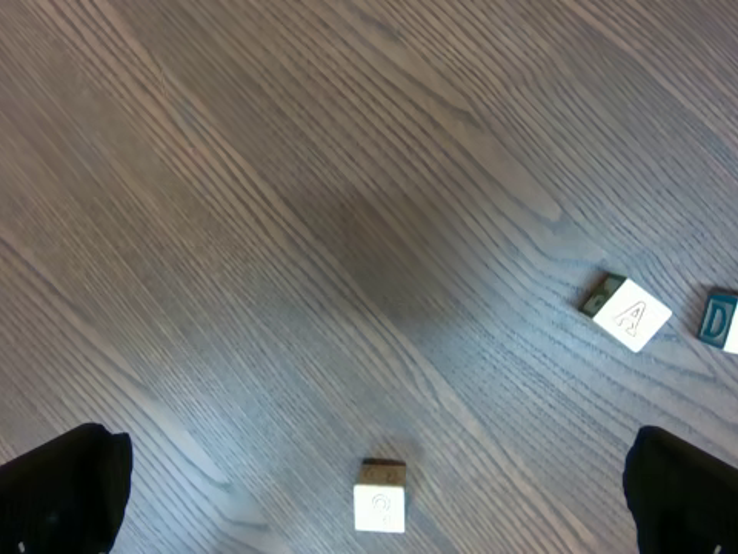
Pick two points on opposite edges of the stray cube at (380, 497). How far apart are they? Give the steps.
Real size ≈ 3.0 cm
Endpoints: (354, 497), (403, 497)
Size in pixels = 403 - 354 = 49 px
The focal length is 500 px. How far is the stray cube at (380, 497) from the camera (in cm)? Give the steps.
Distance = focal length * real size / size in pixels = 500 * 3.0 / 49 = 30.6 cm
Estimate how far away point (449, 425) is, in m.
0.32
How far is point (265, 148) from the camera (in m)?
0.32
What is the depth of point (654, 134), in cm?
28.5
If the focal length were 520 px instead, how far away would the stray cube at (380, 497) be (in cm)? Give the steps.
Distance = focal length * real size / size in pixels = 520 * 3.0 / 49 = 31.8 cm
